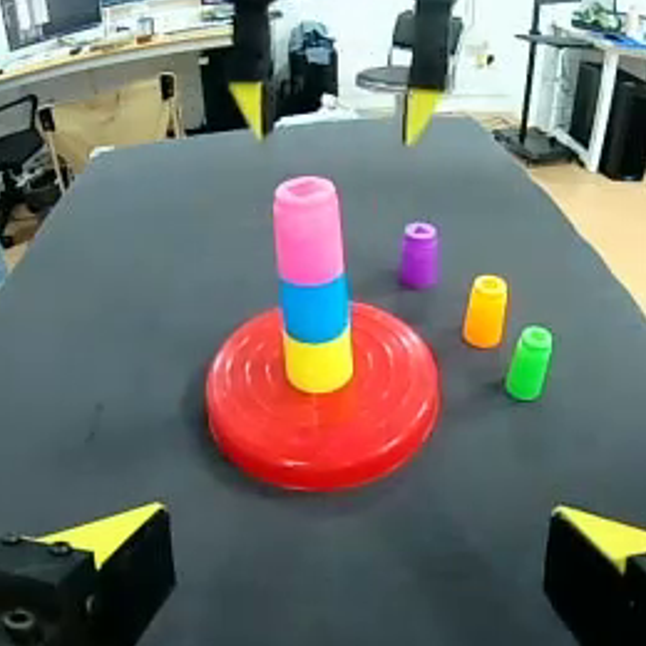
Input: If a hook dragged the orange cylinder at pixel <490, 294> horizontally until it reached the nearer side edge of the picture, would it move left or right?
[A] left [B] right
Output: [B]
Input: Of the green cylinder at pixel <535, 349> or the purple cylinder at pixel <418, 257>, which would a right-moving sweep hit last?
[A] the green cylinder [B] the purple cylinder
Output: [A]
Input: Of the pink cylinder at pixel <309, 237> and the green cylinder at pixel <535, 349>, how many sit further left in the photo than the green cylinder at pixel <535, 349>: one or none?
[A] one [B] none
Output: [A]
Input: To push the orange cylinder at pixel <490, 294> off the nearer of the photo's left and right edges, which side of it do I poke, right or left?
[A] left [B] right
Output: [A]
Input: If the pink cylinder at pixel <309, 237> is pushed straight away from the purple cylinder at pixel <418, 257>, which way does the pink cylinder at pixel <309, 237> slide in the image, right or left?
[A] left [B] right
Output: [A]
